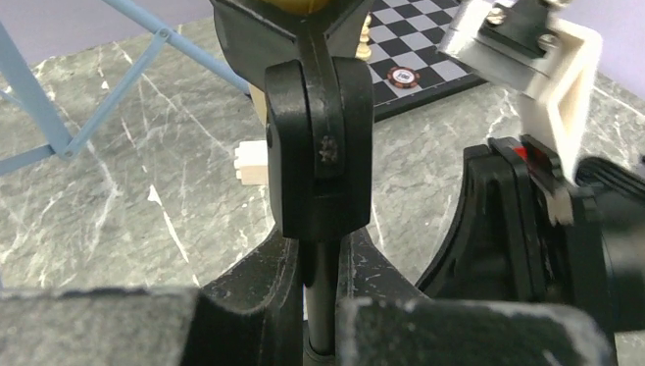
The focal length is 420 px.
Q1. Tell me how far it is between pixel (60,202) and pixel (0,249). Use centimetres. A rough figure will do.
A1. 6cm

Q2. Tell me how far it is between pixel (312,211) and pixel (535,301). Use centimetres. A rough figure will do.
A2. 11cm

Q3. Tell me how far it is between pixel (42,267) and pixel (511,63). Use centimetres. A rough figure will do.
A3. 40cm

